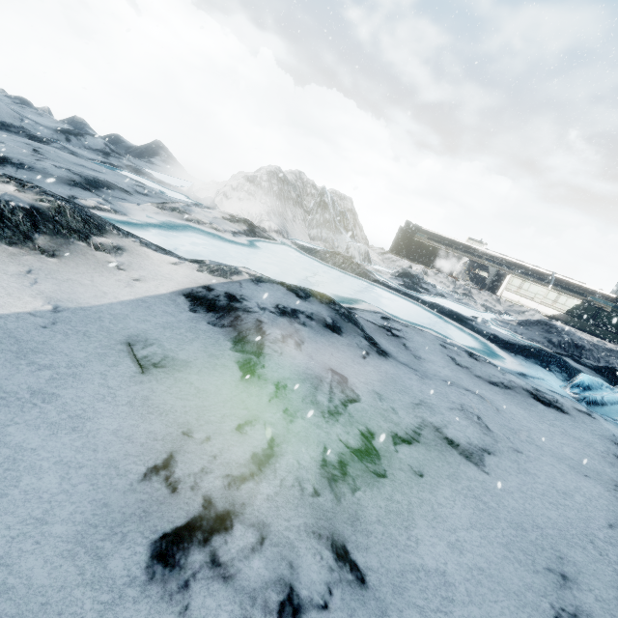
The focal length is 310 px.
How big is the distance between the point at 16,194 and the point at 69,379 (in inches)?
207

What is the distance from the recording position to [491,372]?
9.31 meters

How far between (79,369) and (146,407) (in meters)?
0.99

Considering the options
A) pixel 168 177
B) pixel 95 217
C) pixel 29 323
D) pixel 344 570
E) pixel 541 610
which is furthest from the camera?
pixel 168 177

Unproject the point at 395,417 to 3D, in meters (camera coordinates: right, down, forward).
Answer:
(1.40, 1.76, 5.01)

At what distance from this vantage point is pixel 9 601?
72.1 inches

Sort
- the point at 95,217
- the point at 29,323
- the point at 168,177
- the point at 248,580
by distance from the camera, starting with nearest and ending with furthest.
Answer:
1. the point at 248,580
2. the point at 29,323
3. the point at 95,217
4. the point at 168,177

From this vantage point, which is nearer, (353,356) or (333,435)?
(333,435)

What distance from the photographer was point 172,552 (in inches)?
90.0

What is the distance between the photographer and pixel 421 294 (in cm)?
2241

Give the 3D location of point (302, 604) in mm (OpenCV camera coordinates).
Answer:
(-46, 2149, 2244)

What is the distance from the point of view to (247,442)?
3457mm

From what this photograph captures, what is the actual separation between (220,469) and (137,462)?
77 centimetres

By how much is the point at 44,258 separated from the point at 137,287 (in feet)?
4.97

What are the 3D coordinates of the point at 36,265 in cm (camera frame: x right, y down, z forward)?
(-458, -74, 519)

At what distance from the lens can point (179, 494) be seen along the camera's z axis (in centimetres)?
272

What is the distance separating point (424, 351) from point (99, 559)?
8840 millimetres

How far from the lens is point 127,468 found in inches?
112

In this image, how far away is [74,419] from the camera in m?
3.15

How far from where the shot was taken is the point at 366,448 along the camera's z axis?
408 cm

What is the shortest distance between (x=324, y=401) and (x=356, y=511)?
1.58 m

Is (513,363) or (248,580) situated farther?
(513,363)

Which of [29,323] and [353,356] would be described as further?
[353,356]
